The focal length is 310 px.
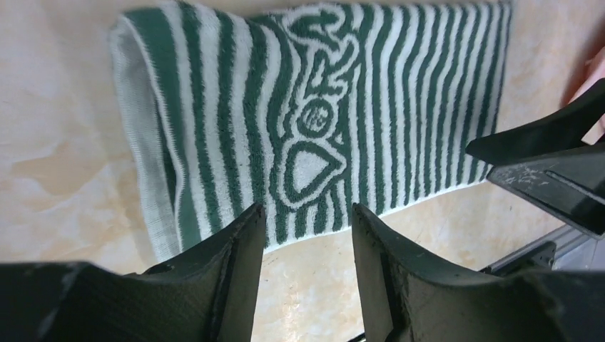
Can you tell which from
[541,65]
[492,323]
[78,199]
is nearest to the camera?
[492,323]

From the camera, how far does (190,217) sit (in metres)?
0.202

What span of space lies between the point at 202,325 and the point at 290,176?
17.0 cm

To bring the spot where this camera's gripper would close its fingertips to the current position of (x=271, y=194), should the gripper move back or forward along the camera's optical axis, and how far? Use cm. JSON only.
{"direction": "forward", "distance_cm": 7.6}

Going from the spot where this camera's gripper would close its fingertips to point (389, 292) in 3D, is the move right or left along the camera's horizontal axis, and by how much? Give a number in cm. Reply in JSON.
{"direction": "right", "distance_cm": 2.1}

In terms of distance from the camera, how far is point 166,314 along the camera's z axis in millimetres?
51

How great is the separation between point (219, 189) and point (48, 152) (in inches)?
3.77

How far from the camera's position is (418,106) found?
272 millimetres

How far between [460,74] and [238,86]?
20.7 centimetres

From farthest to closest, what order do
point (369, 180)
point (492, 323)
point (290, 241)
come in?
point (369, 180), point (290, 241), point (492, 323)

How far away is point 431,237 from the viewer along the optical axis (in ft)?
1.203

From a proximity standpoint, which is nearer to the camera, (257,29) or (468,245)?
(257,29)

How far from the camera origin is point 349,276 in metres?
0.315

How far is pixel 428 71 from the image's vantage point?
264 millimetres

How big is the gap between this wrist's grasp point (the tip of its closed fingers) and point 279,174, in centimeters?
7.9

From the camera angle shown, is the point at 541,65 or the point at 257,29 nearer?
the point at 257,29

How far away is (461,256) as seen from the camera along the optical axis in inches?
16.15

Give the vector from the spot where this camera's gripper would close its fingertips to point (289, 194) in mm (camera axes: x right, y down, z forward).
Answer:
(-14, -1, 84)

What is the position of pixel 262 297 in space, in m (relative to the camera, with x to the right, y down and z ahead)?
(-0.039, 0.111, 0.269)

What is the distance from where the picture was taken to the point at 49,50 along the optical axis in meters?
0.161

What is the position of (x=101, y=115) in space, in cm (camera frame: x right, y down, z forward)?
(-12.0, -3.2, 17.8)

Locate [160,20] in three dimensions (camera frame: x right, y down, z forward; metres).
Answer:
(-0.079, -0.080, 0.162)

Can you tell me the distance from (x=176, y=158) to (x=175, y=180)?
0.015m

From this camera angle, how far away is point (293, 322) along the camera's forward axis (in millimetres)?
295

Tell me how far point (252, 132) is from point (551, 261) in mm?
592

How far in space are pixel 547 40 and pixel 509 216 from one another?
0.239 metres

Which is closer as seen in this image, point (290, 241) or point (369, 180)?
point (290, 241)
